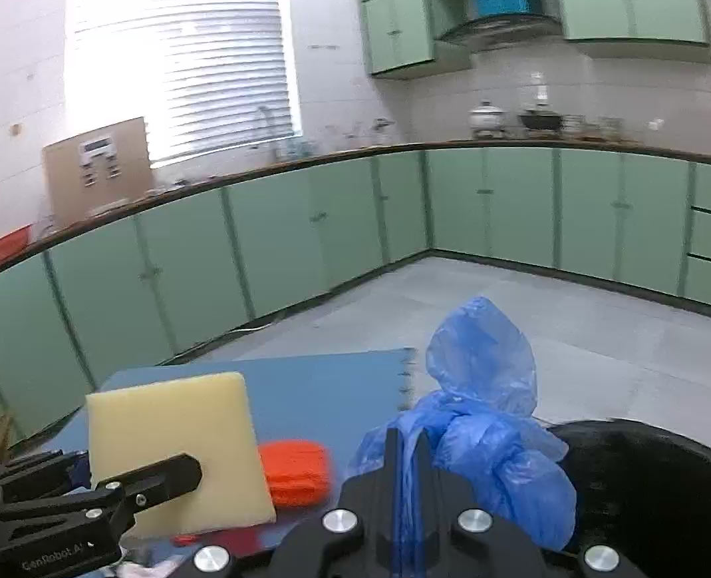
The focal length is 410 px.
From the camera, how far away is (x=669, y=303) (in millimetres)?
1547

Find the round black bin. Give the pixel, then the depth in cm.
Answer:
(704,506), 23.2 cm

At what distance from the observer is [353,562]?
0.214 ft

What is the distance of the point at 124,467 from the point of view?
0.531ft

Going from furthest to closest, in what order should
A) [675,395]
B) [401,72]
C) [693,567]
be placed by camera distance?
[401,72] > [675,395] > [693,567]

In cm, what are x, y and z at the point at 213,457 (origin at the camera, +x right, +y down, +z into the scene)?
(-6.9, 7.6, 17.2)

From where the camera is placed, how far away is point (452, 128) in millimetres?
2802

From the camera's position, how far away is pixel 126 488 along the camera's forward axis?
13.5 cm

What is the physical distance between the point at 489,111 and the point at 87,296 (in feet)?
7.696

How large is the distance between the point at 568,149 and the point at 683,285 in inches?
34.30

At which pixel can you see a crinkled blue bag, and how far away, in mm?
[491,439], 103 mm

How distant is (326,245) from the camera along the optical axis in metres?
2.163

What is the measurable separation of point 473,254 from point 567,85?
4.141 feet

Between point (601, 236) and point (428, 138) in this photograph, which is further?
point (428, 138)

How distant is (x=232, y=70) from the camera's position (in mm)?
2117

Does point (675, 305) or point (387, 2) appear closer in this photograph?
point (675, 305)

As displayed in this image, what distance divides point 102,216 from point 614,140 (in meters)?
2.351

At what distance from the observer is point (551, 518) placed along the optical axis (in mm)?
93

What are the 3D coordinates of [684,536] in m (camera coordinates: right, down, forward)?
(0.315, 0.231, 0.241)
